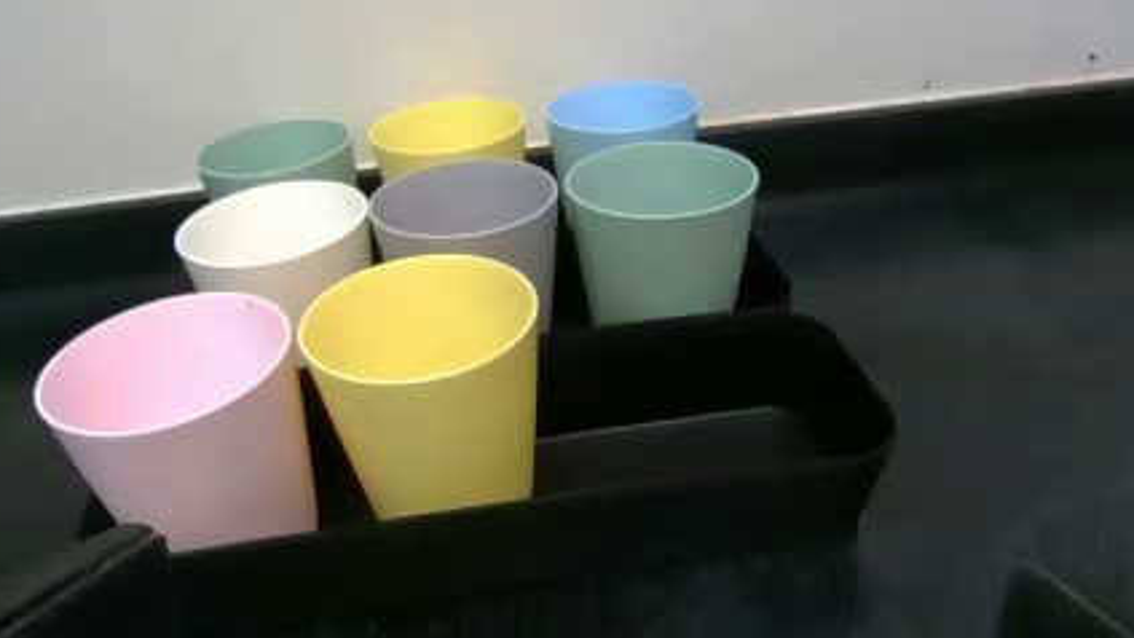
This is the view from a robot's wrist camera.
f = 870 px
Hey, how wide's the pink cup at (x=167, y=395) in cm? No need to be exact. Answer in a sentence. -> From the image, the width of the pink cup at (x=167, y=395) is estimated at 7 cm.
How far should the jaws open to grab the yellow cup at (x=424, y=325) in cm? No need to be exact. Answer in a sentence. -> The yellow cup at (x=424, y=325) has a width of 6 cm.
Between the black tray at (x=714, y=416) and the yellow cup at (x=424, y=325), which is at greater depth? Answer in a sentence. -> Comparing how far the black tray at (x=714, y=416) and the yellow cup at (x=424, y=325) are from the camera, the farther is the black tray.
